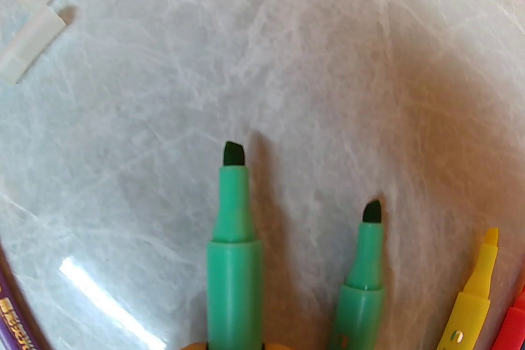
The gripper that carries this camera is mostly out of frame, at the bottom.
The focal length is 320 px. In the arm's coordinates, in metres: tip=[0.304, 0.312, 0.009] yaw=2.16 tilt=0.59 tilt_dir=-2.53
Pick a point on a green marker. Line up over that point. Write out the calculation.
Green marker: pixel (234, 251)
Spot straight below the gripper: (234, 348)
Offset right in the image ≈ 0.001 m
Offset up in the image ≈ 0.033 m
Image right, in the arm's axes = (cos(yaw), sin(yaw)) = (cos(2.16), sin(2.16)) = (-0.556, 0.831)
Image up, in the arm's axes = (-sin(yaw), cos(yaw)) = (-0.831, -0.556)
Move = offset right · image right + offset up · image up = 0.001 · (-0.556, 0.831) + 0.033 · (-0.831, -0.556) = (-0.028, -0.018) m
Goal = tip + move = (0.304, 0.312) + (-0.028, -0.018) = (0.276, 0.294) m
Length of the move = √((-0.028)² + (-0.018)²) = 0.033 m
Lined up before moving (within 0.02 m)? 0.033 ≥ 0.02, so no
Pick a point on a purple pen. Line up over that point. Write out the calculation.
Purple pen: pixel (1, 305)
Spot straight below the gripper: (234, 348)
Offset right in the image ≈ -0.092 m
Offset up in the image ≈ 0.006 m
Image right, in the arm's axes = (cos(yaw), sin(yaw)) = (cos(2.16), sin(2.16)) = (-0.556, 0.831)
Image up, in the arm's axes = (-sin(yaw), cos(yaw)) = (-0.831, -0.556)
Move = offset right · image right + offset up · image up = -0.092 · (-0.556, 0.831) + 0.006 · (-0.831, -0.556) = (0.046, -0.080) m
Goal = tip + move = (0.304, 0.312) + (0.046, -0.080) = (0.350, 0.232) m
Length of the move = √(0.046² + (-0.080)²) = 0.092 m
Lined up before moving (within 0.02 m)? 0.092 ≥ 0.02, so no
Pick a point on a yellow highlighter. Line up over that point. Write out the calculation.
Yellow highlighter: pixel (469, 311)
Spot straight below the gripper: (234, 348)
Offset right in the image ≈ 0.085 m
Offset up in the image ≈ 0.005 m
Image right, in the arm's axes = (cos(yaw), sin(yaw)) = (cos(2.16), sin(2.16)) = (-0.556, 0.831)
Image up, in the arm's axes = (-sin(yaw), cos(yaw)) = (-0.831, -0.556)
Move = offset right · image right + offset up · image up = 0.085 · (-0.556, 0.831) + 0.005 · (-0.831, -0.556) = (-0.051, 0.068) m
Goal = tip + move = (0.304, 0.312) + (-0.051, 0.068) = (0.253, 0.380) m
Length of the move = √((-0.051)² + 0.068²) = 0.085 m
Lined up before moving (within 0.02 m)? 0.085 ≥ 0.02, so no
